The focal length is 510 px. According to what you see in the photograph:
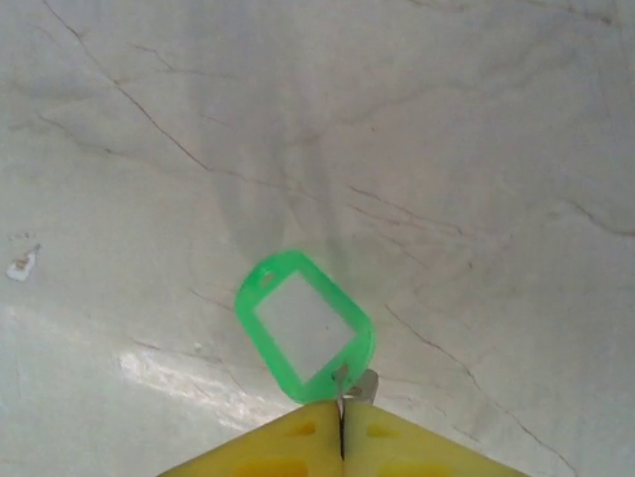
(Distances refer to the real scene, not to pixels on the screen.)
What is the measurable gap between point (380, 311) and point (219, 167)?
5.5 centimetres

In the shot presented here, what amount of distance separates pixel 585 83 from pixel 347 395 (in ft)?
0.31

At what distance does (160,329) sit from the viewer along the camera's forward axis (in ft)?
0.44

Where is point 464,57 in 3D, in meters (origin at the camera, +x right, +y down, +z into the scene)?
(0.036, -0.045, 0.124)

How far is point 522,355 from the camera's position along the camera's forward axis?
13.2cm

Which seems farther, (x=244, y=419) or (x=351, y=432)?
(x=244, y=419)

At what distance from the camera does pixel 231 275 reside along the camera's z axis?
132 millimetres

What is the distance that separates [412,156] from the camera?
12.7 cm

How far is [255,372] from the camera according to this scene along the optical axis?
0.14 meters

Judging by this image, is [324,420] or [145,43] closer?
[324,420]

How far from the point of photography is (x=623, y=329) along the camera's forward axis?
0.13m

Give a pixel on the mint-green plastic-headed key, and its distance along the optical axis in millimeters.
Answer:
(303, 325), 100 millimeters

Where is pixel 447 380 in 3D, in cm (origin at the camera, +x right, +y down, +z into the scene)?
(3.5, 3.8, 13.4)

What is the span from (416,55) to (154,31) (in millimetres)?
65

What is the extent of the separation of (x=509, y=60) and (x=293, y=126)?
5.6cm

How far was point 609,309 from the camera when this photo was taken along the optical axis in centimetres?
13.0

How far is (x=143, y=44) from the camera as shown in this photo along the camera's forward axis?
126 millimetres
